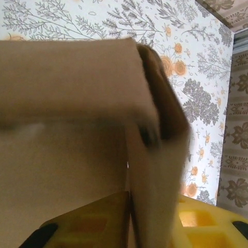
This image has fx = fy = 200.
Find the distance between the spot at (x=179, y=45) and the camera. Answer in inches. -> I'd say 15in.
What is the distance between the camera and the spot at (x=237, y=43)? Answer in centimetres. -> Roughly 51cm from the viewpoint.
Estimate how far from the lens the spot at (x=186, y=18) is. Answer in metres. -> 0.40m or so.
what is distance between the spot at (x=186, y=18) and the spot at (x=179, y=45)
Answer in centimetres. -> It comes to 6cm.
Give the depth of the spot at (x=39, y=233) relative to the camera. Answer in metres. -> 0.06m or so.
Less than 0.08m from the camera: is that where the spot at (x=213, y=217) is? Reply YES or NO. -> YES
